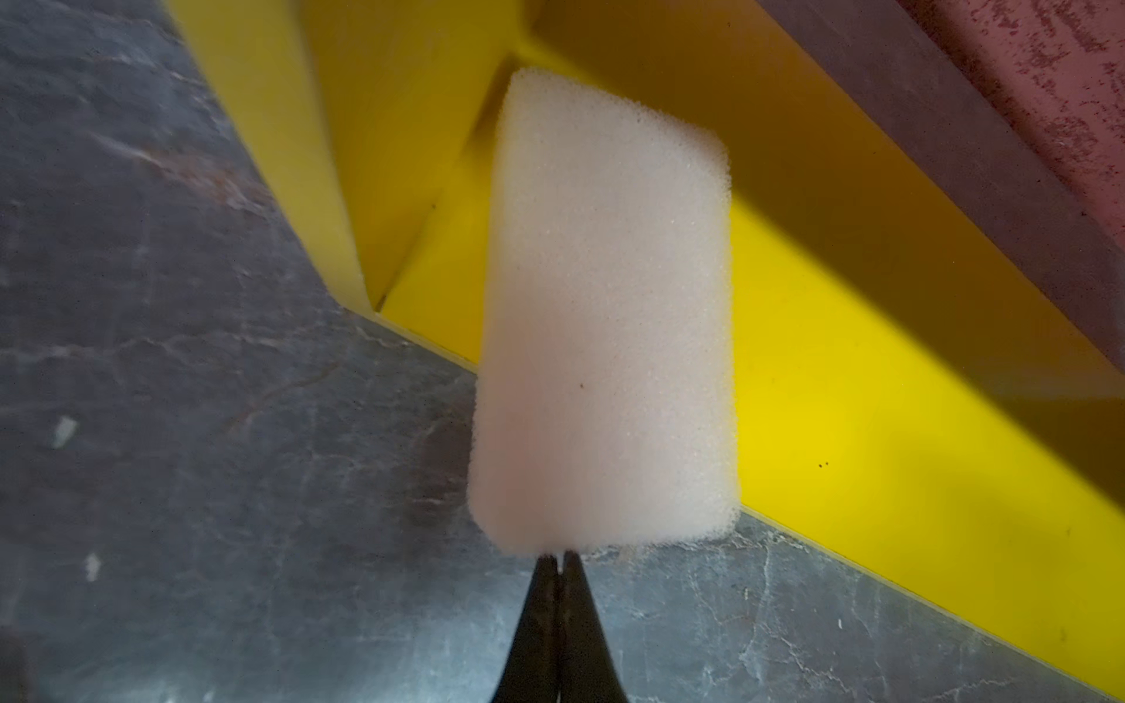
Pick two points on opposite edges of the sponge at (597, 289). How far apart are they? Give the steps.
Actual span ≈ 11.6 cm
Opposite edges: (592, 88), (604, 545)
Span in the image = √((604 - 592)² + (545 - 88)²) = 457 px
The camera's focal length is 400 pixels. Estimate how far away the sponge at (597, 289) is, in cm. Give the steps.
Depth = focal length × actual span / span in the image = 400 × 11.6 / 457 = 10.2 cm
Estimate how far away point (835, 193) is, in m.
0.185
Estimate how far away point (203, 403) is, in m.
0.100
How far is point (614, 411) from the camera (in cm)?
9.9
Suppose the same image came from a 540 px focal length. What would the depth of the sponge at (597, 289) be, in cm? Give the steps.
Depth = focal length × actual span / span in the image = 540 × 11.6 / 457 = 13.7 cm
